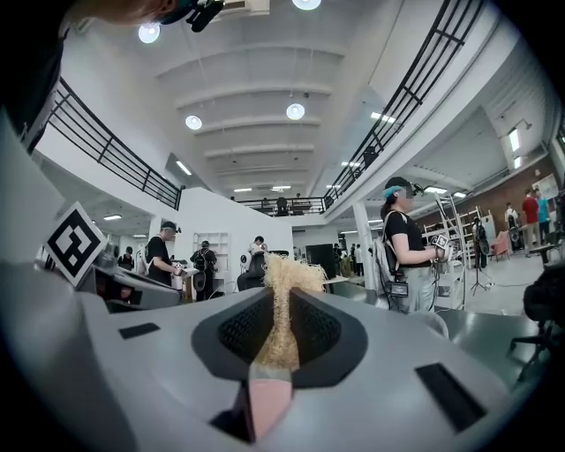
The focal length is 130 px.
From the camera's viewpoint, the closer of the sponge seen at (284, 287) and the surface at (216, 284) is the sponge seen at (284, 287).
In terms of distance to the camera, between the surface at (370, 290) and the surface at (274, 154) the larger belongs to the surface at (274, 154).
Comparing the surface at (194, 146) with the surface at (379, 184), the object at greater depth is the surface at (194, 146).
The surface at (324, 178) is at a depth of 5.80 meters.
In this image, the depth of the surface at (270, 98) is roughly 3.20 meters.
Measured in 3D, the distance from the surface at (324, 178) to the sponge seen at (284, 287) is 6.34 meters.
